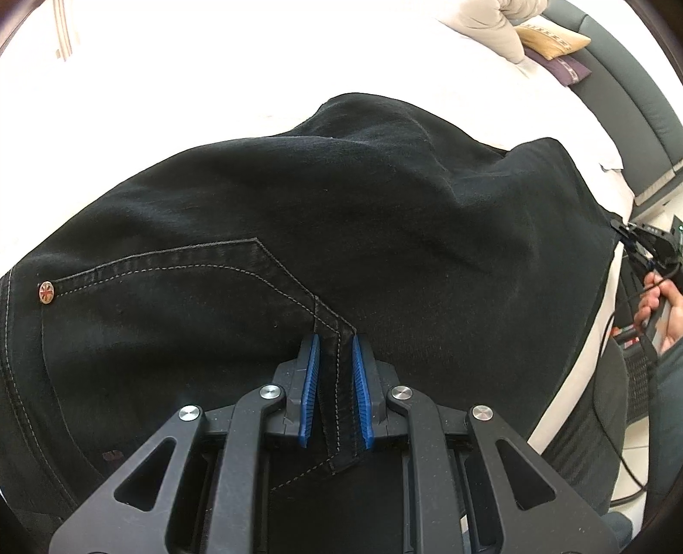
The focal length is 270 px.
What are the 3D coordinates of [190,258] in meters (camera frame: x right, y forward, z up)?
(-0.073, 0.115, 0.009)

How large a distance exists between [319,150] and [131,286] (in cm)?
12.0

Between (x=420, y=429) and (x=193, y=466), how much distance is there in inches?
2.53

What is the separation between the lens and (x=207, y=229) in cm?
12.1

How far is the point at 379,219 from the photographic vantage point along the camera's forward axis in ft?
0.474

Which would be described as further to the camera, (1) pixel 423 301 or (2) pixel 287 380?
(1) pixel 423 301

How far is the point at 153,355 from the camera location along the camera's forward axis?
10.1cm

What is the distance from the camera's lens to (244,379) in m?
0.119

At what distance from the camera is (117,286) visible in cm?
9.6

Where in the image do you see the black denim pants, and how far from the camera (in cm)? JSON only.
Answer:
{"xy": [343, 203], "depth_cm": 13.9}

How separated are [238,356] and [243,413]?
5.2cm

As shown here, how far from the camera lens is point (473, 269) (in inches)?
6.35

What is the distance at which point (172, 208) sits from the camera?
11.6 centimetres

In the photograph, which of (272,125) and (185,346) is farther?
(272,125)

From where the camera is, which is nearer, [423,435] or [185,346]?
[423,435]

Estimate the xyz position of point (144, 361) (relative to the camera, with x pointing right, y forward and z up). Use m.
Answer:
(-0.095, 0.099, -0.041)

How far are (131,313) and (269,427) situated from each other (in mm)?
88

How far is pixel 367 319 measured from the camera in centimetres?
14.3
